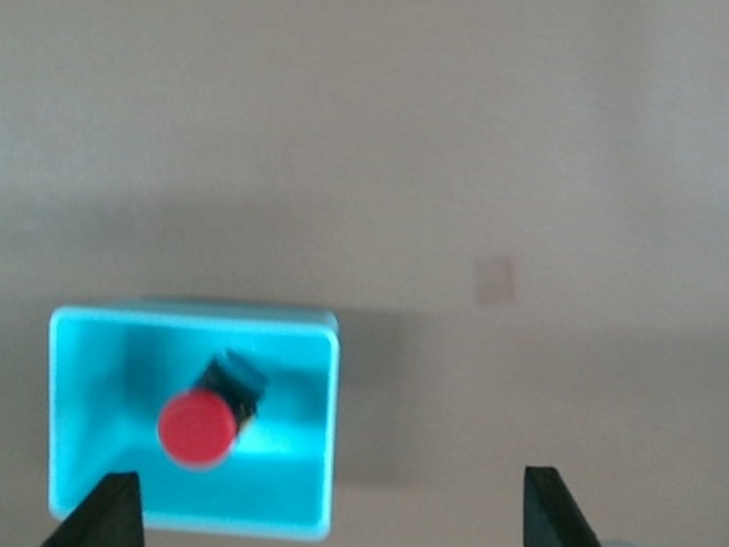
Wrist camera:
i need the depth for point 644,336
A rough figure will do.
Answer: approximately 0.38 m
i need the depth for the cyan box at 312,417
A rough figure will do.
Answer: approximately 0.40 m
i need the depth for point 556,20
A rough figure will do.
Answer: approximately 0.36 m
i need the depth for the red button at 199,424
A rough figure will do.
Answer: approximately 0.32 m
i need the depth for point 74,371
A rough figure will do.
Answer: approximately 0.35 m
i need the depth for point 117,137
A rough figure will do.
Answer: approximately 0.38 m
